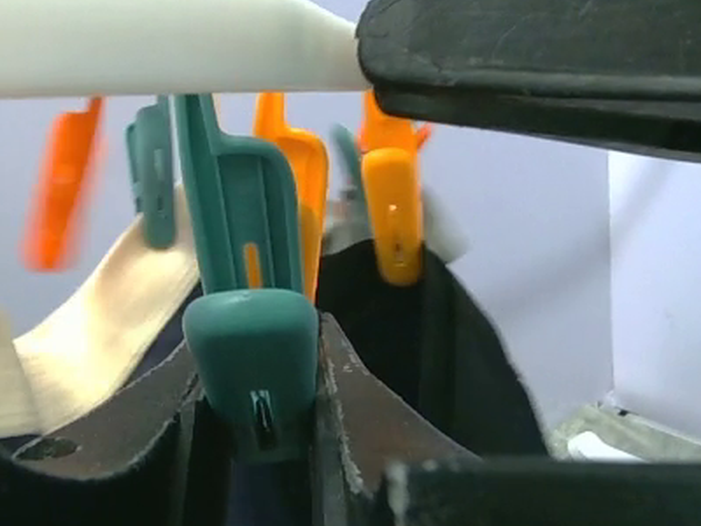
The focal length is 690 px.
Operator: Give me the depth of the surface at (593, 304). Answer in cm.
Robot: 74.8 cm
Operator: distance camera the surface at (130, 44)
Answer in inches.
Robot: 2.7 in
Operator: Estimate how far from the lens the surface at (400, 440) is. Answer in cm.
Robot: 8.1 cm
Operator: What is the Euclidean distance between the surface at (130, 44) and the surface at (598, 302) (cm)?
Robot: 74.7 cm
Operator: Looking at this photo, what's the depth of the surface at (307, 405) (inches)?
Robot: 4.3 in
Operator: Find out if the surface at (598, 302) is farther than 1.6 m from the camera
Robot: No
